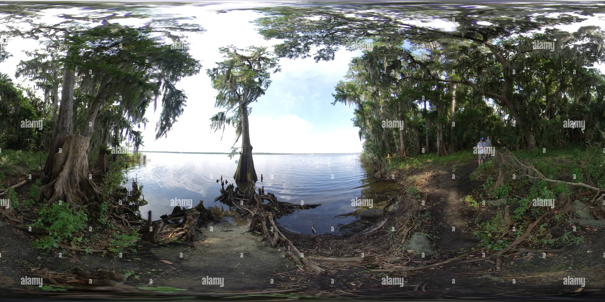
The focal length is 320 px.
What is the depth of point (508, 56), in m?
2.87
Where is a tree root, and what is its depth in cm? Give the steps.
Location: (433, 264)
Edge pixels: (370, 269), (485, 247)
Size in the image = √((485 - 370)² + (269 - 247)²) = 117 px
Real size ≈ 95.0 cm
Depth = focal length × real size / size in the image = 320 × 95.0 / 117 = 259.8 cm
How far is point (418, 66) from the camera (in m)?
2.86
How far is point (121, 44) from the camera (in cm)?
285.6
